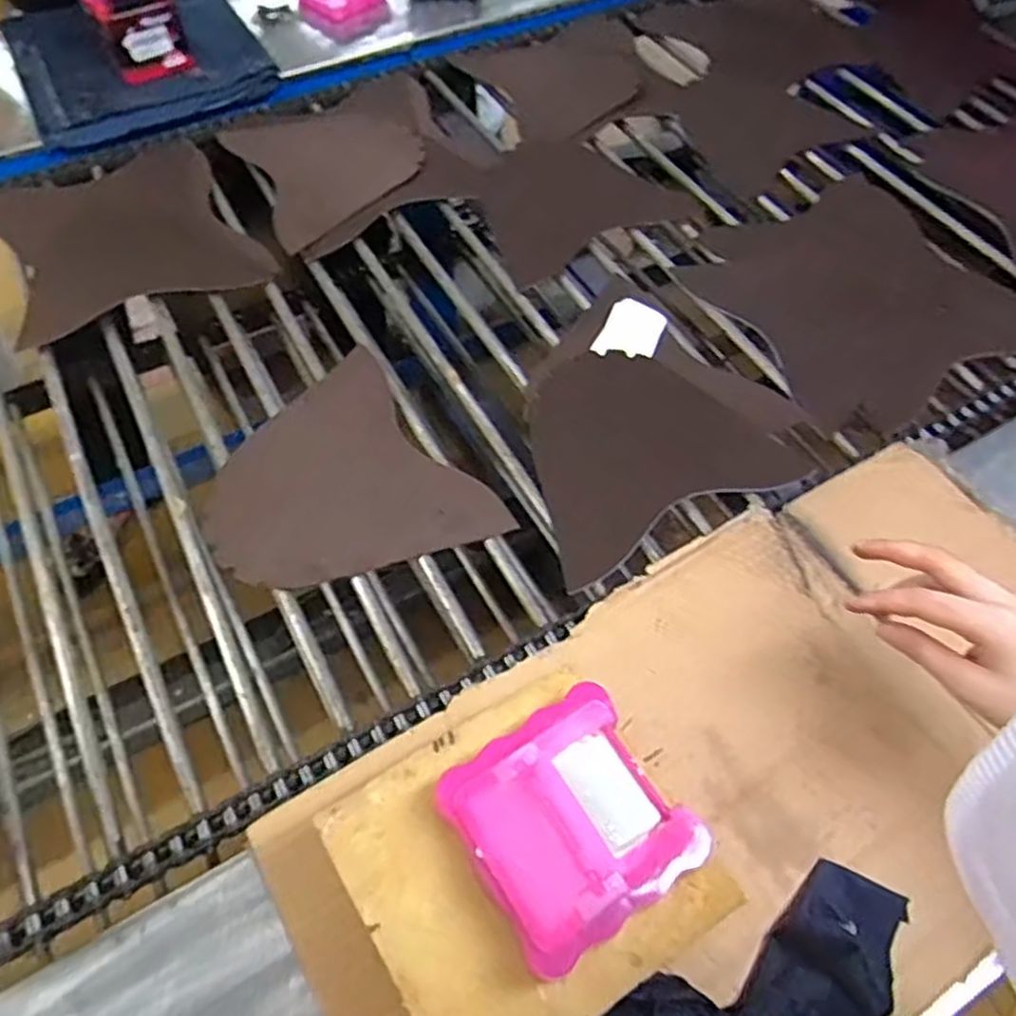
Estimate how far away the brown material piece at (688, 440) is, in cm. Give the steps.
Edge pixels: (556, 542), (805, 416)
Real span ≈ 26.8 cm
Apparent span = √((805 − 556)² + (542 − 416)²) = 279 px
Focal length ≈ 750 px
Distance from the camera = focal length × real span ÷ apparent span = 750 × 26.8 ÷ 279 = 72.0 cm
